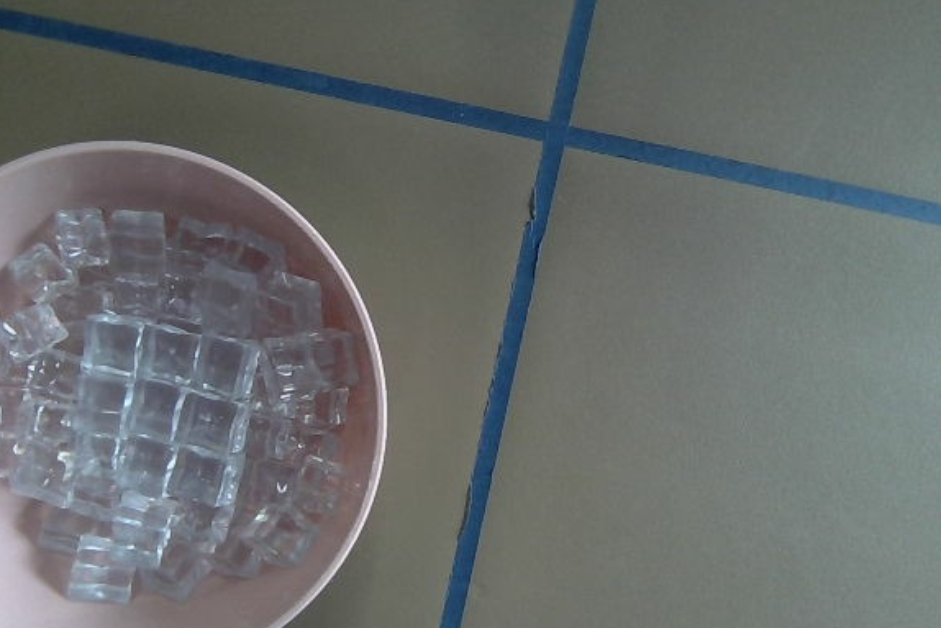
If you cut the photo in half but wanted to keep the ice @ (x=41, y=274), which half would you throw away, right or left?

right

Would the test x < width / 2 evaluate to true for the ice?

yes

